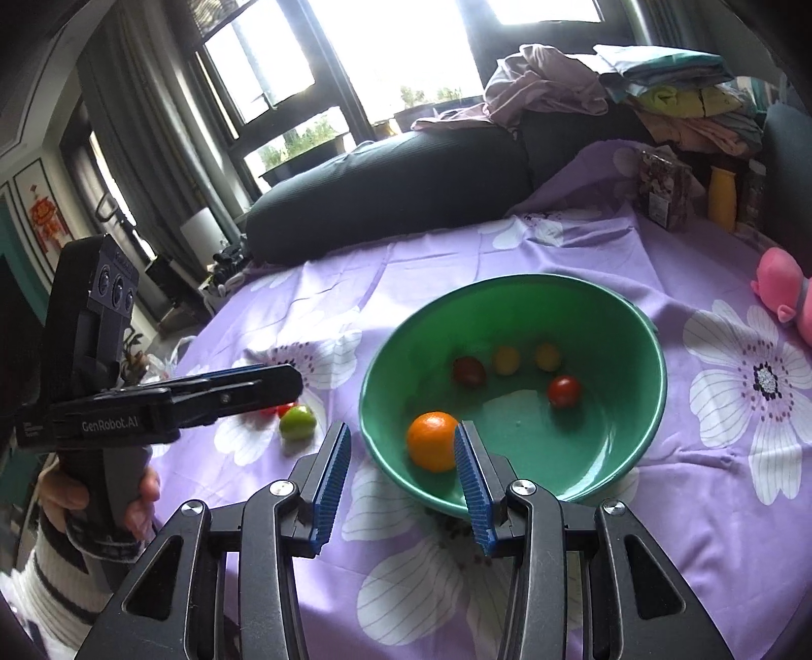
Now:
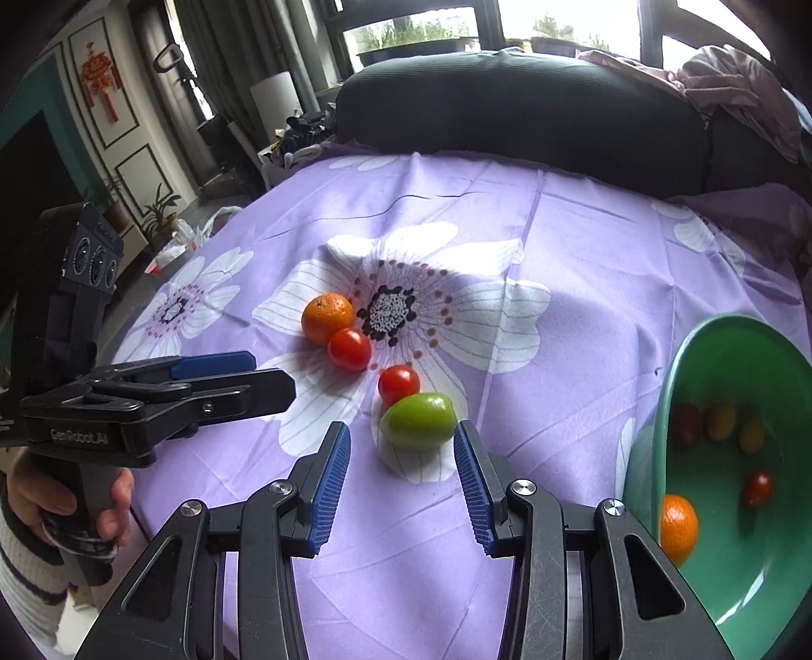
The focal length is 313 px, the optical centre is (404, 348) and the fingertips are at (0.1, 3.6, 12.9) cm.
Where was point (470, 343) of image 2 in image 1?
[322, 377]
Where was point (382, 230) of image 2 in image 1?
[281, 328]
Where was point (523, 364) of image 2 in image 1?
[348, 377]
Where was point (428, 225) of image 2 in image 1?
[305, 316]
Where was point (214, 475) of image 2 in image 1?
[199, 484]
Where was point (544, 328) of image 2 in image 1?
[360, 353]
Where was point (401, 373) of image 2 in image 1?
[289, 404]
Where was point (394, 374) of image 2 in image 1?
[285, 405]
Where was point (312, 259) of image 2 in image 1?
[240, 359]
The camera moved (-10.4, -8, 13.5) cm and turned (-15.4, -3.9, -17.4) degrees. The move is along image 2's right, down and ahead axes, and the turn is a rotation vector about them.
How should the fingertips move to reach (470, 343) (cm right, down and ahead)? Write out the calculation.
Match in image 1: (322, 377)
Lens distortion: small
Without the rotation = (322, 377) rotated by (15.4, 3.9, 17.4) degrees = (351, 271)
Shift in x = 351 - 470 = -119 px
Pixels from centre = 351 - 404 = -53 px
Depth = (focal length · move right - pixels from centre · move ahead) / shift = (313 · (-10.4) - (-53) · 13.5) / (-119) = (-3255.2 - (-715.5)) / (-119) = -2539.7 / (-119) = 21.3 cm
Right of the camera = (x - centre x) · depth / focal length = (470 - 404) · 21.3 / 313 = 4.5 cm
Down from the camera = (y - centre y) · depth / focal length = (343 - 348) · 21.3 / 313 = -0.3 cm
Offset = (right, down, depth) - fingertips = (4.5, -0.3, 21.3) - (0.1, 3.6, 12.9) = (4.4, -3.9, 8.4) cm
Between the fingers? no
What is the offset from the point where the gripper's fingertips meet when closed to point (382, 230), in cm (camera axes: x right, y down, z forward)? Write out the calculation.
Match in image 1: (281, 328)
Lens distortion: too large to triangulate
Depth ≈ 31.1 cm
Right of the camera ≈ -2.3 cm
Down from the camera ≈ -12.4 cm
Offset = (right, down, depth) - fingertips = (-2.3, -12.4, 31.1) - (0.1, 3.6, 12.9) = (-2.4, -16.0, 18.2) cm
Between the fingers? no
